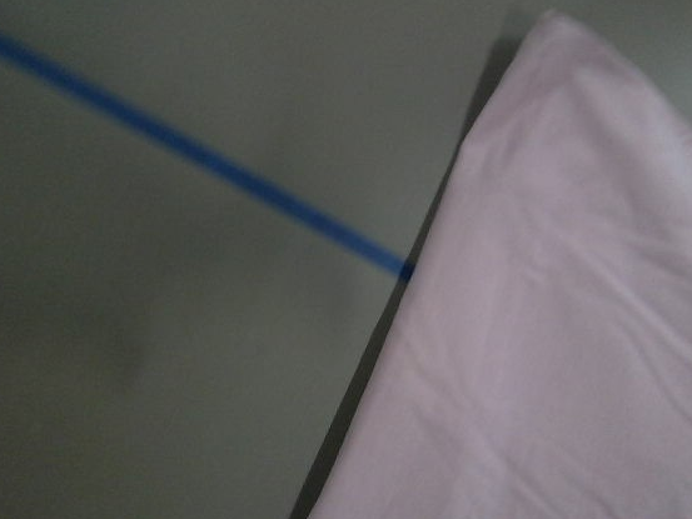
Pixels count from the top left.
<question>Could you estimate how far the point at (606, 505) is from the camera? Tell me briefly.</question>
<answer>From the viewpoint of this photo, the point at (606, 505) is 272 millimetres away.</answer>
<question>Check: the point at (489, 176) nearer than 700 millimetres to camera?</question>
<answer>Yep</answer>
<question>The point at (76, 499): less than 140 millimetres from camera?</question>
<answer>Nope</answer>
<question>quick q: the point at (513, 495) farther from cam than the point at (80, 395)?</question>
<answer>Yep</answer>
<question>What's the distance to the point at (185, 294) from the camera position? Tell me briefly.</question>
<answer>From the viewpoint of this photo, the point at (185, 294) is 243 millimetres away.</answer>
